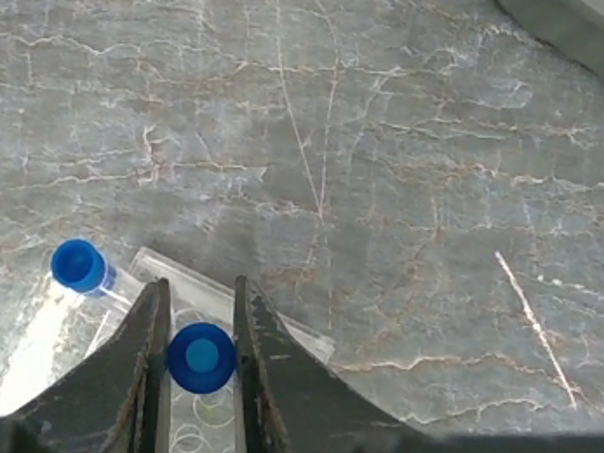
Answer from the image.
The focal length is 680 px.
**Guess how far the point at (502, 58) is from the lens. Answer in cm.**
29.9 cm

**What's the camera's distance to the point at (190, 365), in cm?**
12.4 cm

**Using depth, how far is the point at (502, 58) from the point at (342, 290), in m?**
0.120 m

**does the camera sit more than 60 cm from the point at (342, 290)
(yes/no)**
No

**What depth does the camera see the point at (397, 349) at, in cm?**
27.8 cm

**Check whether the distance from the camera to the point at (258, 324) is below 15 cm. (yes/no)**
Yes

